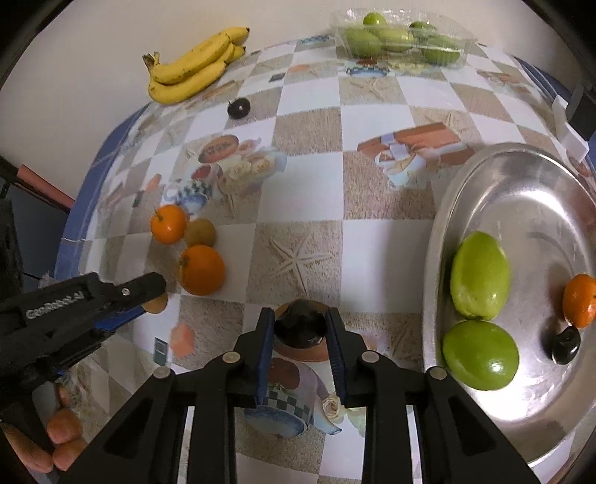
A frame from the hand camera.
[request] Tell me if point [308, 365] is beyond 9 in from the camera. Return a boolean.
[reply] False
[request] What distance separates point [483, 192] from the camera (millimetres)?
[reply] 112 mm.
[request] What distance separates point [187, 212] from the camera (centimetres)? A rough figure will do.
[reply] 20 cm.
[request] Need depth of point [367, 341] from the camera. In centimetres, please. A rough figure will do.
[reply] 13 cm.
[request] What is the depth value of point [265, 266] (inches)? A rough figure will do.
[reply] 6 in.
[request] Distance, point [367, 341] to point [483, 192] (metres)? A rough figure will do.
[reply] 0.13 m.
